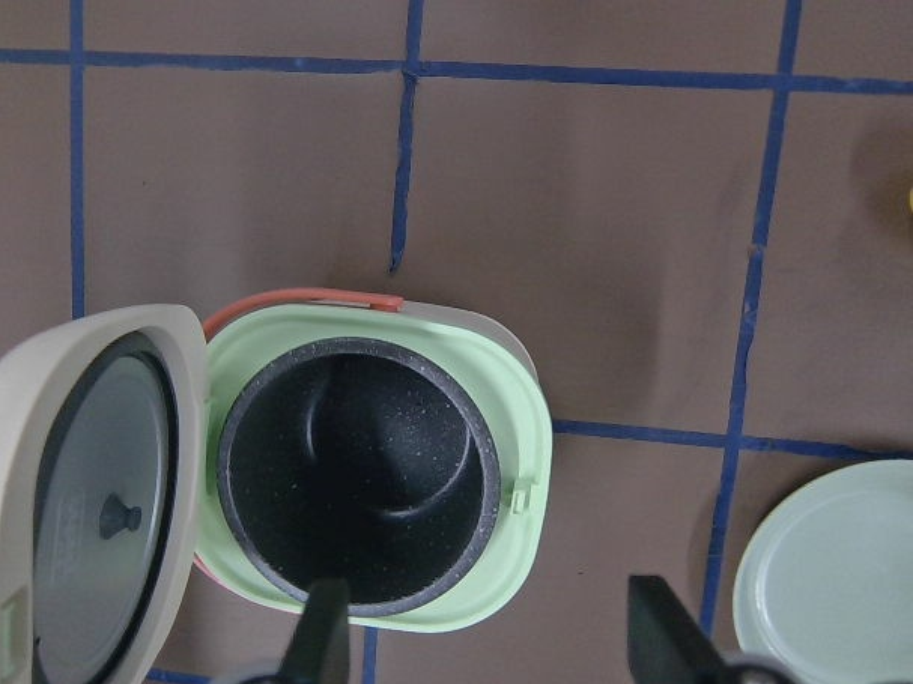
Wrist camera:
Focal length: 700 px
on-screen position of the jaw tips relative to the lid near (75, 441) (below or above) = Below.
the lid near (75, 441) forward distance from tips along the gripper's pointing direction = 0.092 metres.
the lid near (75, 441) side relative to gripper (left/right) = Left.
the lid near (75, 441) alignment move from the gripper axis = 0.141 metres to the left; 0.021 metres up.
